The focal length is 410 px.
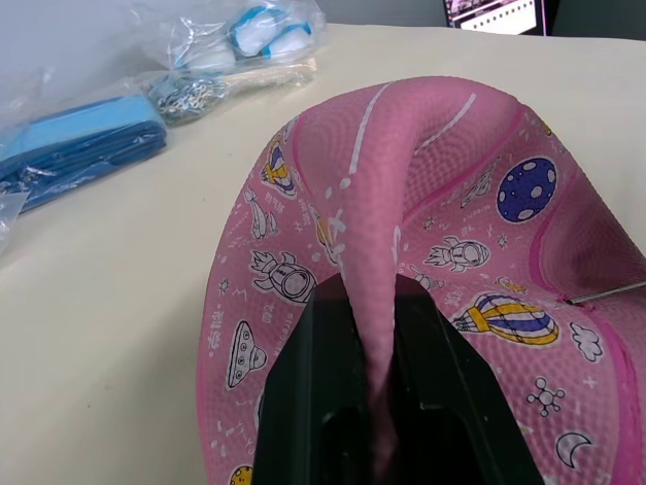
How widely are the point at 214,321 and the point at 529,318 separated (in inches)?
3.39

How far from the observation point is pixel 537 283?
0.14m

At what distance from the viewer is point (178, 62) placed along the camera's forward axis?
21.53 inches

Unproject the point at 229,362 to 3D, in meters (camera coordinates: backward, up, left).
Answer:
(-0.112, -0.033, 0.026)

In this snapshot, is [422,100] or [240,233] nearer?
[422,100]

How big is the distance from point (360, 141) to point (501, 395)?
4.8 cm

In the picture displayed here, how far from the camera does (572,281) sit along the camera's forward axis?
13.8 centimetres

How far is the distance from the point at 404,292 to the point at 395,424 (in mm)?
22

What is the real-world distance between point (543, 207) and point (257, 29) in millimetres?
524

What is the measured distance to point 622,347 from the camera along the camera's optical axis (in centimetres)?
9.7

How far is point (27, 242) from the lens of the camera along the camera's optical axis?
35.4 centimetres

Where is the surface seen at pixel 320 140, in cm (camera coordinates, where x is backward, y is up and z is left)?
(-8.2, 2.0, 0.0)

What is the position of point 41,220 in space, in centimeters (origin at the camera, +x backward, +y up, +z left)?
(-38.1, 2.0, 26.6)

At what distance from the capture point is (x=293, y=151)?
10.3 centimetres

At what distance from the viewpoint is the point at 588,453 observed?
7.9 cm

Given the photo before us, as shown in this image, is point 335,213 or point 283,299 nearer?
point 335,213

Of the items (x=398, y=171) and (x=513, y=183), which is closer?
(x=398, y=171)

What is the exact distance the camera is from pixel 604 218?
0.459ft

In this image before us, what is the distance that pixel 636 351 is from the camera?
11.8 cm

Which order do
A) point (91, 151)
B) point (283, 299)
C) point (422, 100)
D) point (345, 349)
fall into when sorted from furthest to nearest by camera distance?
1. point (91, 151)
2. point (283, 299)
3. point (422, 100)
4. point (345, 349)

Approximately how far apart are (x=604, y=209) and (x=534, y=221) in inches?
1.11

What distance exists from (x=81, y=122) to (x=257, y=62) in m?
0.24

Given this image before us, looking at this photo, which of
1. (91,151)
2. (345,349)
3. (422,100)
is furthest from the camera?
(91,151)
